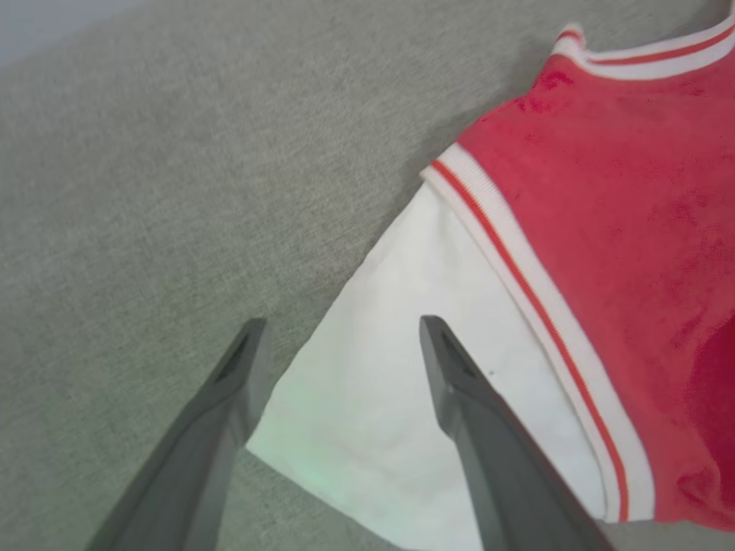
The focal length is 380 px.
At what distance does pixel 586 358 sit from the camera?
0.168 meters

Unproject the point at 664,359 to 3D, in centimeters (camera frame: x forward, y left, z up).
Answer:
(17.1, -13.3, -3.8)

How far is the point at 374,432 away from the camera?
165 millimetres

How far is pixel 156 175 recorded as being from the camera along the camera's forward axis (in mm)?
172

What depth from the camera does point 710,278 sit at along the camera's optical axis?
6.89 inches

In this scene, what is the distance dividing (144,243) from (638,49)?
0.882 ft

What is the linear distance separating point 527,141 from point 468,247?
5.8 centimetres

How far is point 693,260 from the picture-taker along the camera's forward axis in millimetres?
175

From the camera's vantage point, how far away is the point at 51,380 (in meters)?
0.158

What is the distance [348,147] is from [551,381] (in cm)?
14.2

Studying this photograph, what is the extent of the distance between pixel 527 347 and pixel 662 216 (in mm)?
89

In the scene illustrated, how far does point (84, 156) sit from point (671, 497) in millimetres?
316

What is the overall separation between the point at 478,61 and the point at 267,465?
21.8 cm

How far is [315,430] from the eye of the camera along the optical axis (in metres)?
0.163

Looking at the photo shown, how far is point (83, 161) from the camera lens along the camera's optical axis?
0.171m

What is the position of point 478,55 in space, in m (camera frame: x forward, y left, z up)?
(0.190, -0.057, 0.113)

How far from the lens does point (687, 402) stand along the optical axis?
17.7 centimetres

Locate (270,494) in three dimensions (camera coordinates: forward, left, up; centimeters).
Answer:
(16.0, 4.2, -9.4)
